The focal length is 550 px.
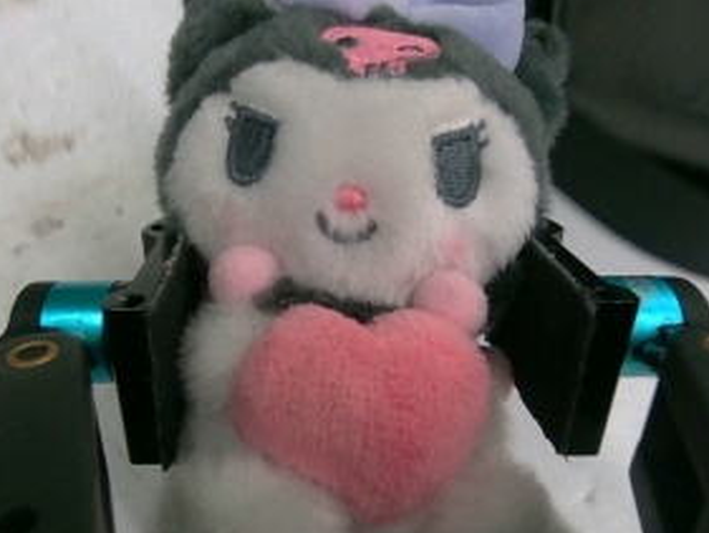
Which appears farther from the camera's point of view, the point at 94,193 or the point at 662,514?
the point at 94,193

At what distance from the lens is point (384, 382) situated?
0.230ft

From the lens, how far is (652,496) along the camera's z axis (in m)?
0.079

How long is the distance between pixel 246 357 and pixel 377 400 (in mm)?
20

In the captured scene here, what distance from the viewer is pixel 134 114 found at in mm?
177

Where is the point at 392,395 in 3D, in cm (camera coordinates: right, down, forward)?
(0.5, 1.6, 7.0)

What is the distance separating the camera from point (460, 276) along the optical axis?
0.084 metres

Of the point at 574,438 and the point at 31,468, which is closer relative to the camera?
the point at 31,468

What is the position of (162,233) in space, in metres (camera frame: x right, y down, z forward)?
(-0.034, -0.006, 0.095)

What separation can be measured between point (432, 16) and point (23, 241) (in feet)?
0.409

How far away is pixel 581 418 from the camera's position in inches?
3.45

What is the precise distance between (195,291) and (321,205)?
2.7 cm

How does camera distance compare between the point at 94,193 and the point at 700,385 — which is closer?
the point at 700,385

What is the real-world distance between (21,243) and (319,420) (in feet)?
0.401

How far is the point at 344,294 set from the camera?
0.274ft

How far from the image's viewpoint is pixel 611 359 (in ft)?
0.275

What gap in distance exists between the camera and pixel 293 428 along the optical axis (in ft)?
0.226

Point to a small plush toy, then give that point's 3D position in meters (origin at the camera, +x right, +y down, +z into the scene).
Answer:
(349,291), at (-0.001, 0.004, 0.083)
